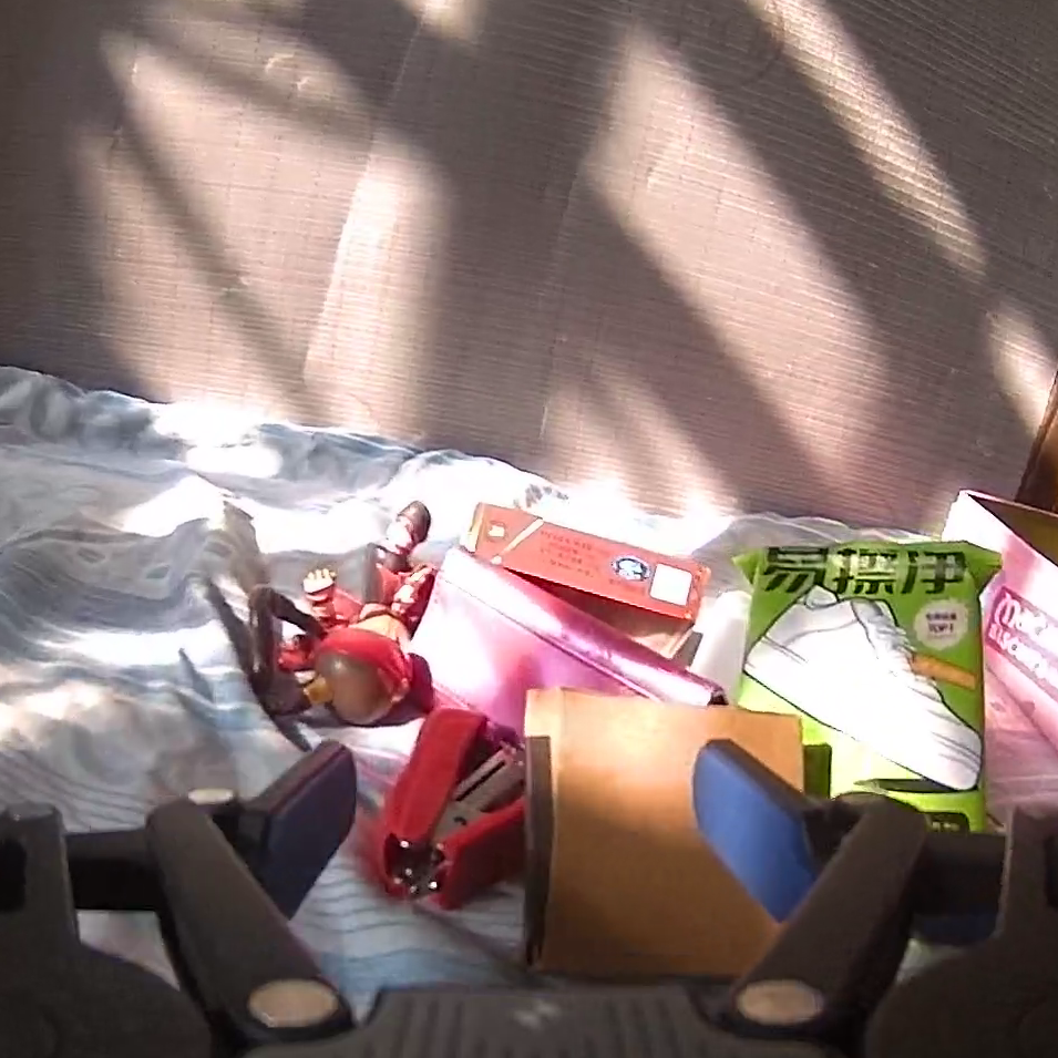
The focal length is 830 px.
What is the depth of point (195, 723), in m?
0.22
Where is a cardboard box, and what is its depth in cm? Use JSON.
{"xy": [656, 830], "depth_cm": 17.6}
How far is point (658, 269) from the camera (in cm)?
44.5
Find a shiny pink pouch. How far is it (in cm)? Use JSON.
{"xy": [551, 653], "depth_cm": 24.0}
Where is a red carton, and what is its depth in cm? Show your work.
Pixel: (589, 564)
Opposite edges: (470, 527), (703, 596)
Apparent size = √((703 − 470)² + (596 − 527)²) = 243 px
True size ≈ 8.6 cm
Distance from the camera = focal length × true size ÷ apparent size = 830 × 8.6 ÷ 243 = 29.4 cm
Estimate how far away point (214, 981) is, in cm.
6.1
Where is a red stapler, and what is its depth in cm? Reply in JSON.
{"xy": [456, 830], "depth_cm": 19.2}
